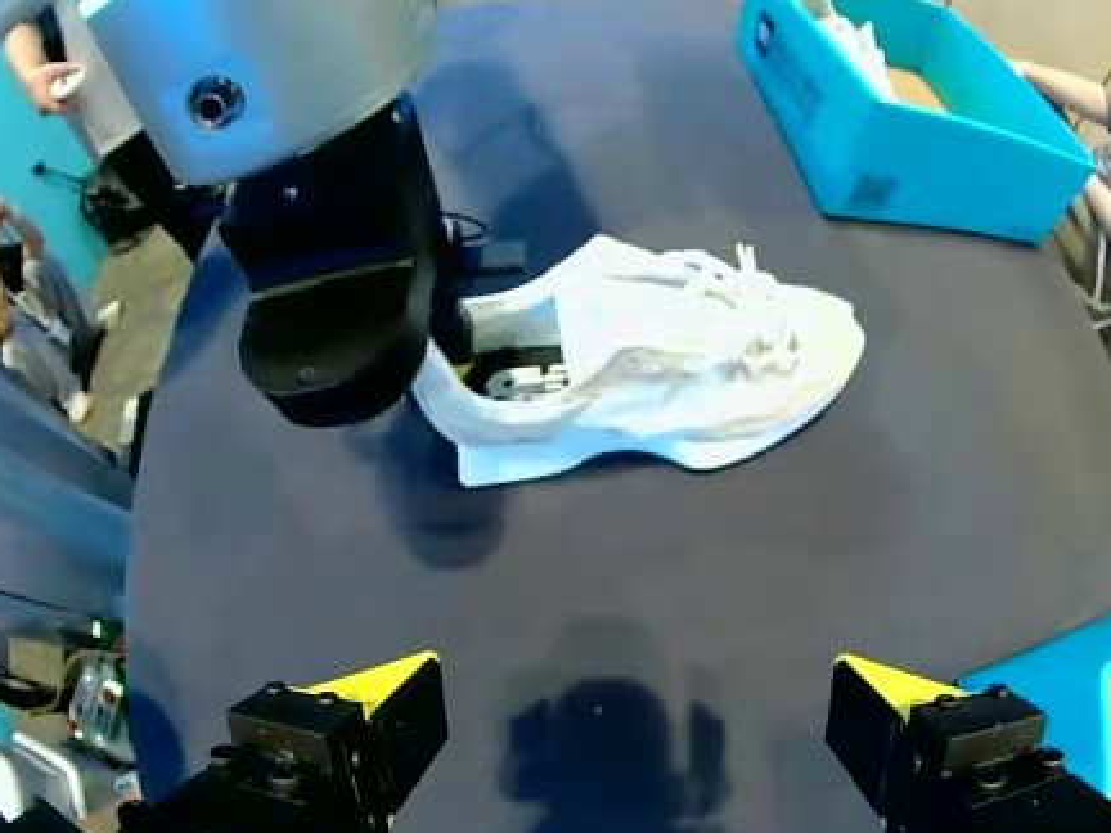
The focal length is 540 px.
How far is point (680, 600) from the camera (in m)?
0.327
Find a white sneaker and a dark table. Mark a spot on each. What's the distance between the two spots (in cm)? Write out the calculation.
White sneaker: pixel (667, 376), depth ≈ 27.7 cm
Dark table: pixel (811, 582), depth ≈ 33.4 cm
Difference across the image ≈ 15.6 cm
Depth difference = 33.4 − 27.7 = 5.7 cm
Straight-line distance = √(difference across the image² + depth difference²) = √(15.6² + 5.7²) = 16.6 cm
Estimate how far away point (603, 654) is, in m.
0.314
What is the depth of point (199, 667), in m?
0.283
